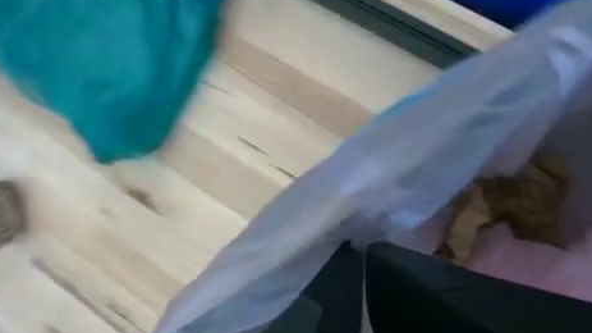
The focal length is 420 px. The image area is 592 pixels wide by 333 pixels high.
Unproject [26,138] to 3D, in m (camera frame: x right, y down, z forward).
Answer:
(-0.273, -0.027, 0.435)

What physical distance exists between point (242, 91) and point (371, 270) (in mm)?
288

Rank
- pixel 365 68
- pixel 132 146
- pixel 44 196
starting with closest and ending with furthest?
pixel 365 68 < pixel 132 146 < pixel 44 196

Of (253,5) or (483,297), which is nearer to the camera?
(483,297)

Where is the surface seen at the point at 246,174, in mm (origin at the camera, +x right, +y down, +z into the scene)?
(-42, 7, 358)

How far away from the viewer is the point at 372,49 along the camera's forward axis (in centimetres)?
31.4

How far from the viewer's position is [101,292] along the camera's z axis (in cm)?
42.1

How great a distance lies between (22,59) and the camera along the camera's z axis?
405 mm

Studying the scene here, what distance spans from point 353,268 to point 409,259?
0.013m

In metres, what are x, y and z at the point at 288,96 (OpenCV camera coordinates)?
(-0.005, -0.056, 0.340)

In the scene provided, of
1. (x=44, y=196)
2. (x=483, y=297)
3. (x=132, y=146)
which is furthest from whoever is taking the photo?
(x=44, y=196)

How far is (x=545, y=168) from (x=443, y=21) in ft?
0.410

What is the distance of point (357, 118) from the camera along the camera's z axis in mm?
322

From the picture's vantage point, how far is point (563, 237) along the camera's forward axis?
0.280m

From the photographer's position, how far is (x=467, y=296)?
0.063 m

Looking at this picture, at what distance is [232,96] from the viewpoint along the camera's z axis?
1.168ft

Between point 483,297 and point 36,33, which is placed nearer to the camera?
point 483,297

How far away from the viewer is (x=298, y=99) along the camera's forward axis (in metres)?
0.337

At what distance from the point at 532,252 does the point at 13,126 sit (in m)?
0.493

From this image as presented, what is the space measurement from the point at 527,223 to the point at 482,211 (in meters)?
0.033

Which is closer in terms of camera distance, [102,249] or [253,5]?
[253,5]

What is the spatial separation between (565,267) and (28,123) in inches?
19.48

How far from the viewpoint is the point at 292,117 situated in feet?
1.115
